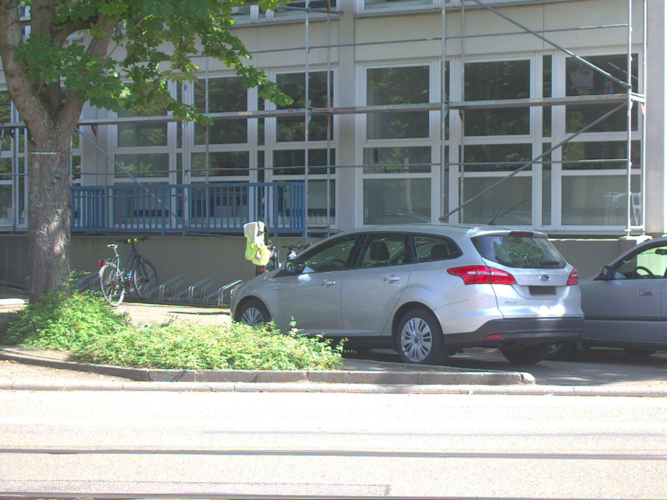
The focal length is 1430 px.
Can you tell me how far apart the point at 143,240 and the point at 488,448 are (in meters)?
15.1

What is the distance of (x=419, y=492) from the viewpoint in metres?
7.62

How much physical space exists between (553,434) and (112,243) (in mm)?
13868

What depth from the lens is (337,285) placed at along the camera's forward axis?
598 inches

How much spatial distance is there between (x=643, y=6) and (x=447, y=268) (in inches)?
370

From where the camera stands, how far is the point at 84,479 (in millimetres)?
8061

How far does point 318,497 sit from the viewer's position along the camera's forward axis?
754 cm

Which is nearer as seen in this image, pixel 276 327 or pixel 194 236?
pixel 276 327

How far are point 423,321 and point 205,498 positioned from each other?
6992mm

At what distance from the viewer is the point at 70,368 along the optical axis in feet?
46.0

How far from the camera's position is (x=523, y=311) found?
45.4 ft

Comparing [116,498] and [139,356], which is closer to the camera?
[116,498]

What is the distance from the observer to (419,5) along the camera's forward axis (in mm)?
24548

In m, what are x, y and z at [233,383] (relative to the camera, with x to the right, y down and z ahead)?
(-0.90, 1.20, 12.89)

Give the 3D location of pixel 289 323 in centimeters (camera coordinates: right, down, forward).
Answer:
(-48, 81, 1583)

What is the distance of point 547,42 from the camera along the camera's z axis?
75.3 feet

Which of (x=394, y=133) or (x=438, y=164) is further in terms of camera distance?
(x=394, y=133)

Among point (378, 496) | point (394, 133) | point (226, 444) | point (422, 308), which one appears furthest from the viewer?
point (394, 133)

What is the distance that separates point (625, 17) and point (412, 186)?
4.68m

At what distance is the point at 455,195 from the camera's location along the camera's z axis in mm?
22790

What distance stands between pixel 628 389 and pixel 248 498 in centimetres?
591

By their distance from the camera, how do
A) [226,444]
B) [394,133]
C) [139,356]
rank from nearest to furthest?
[226,444] < [139,356] < [394,133]

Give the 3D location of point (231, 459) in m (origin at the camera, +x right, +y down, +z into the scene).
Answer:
(-0.62, 1.27, 8.69)
